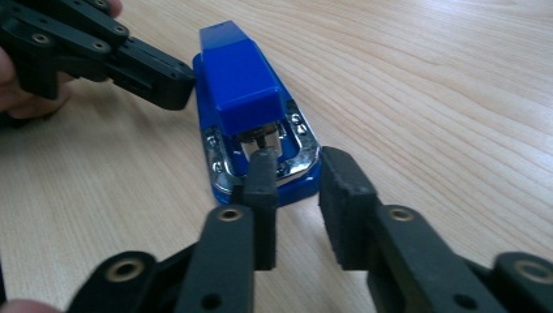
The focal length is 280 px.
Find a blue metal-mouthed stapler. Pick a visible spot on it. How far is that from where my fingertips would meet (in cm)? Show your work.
Where the fingertips would meet: at (298, 172), depth ≈ 11.2 cm
Blue metal-mouthed stapler: at (252, 120), depth ≈ 9.6 cm
Ahead = object depth - fingertip depth = 9.6 - 11.2 = -1.6 cm
Right of the fingertips ≈ -1.7 cm
Down from the fingertips ≈ -1.9 cm
Total distance = √(ahead² + right² + down²) = √((-1.6)² + (-1.7)² + (-1.9)²) = 3.0 cm
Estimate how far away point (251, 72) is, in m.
0.105
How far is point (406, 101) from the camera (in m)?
0.165
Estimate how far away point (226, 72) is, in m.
0.108
